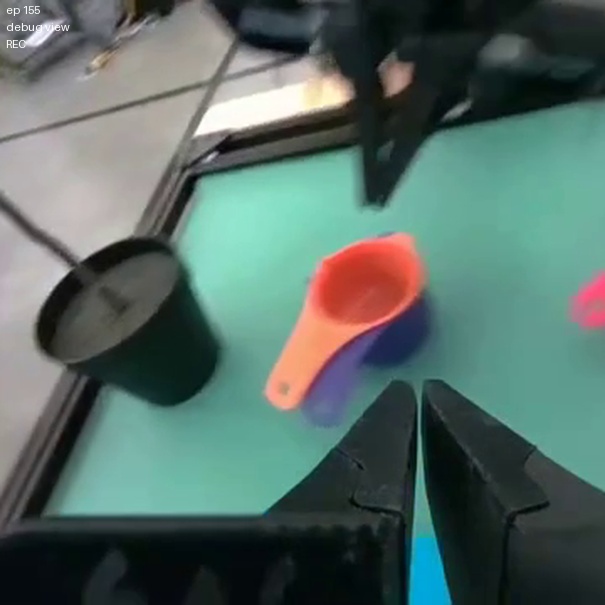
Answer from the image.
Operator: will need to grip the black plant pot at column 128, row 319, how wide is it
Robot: about 13.3 cm
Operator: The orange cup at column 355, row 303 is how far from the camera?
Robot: about 41.3 cm
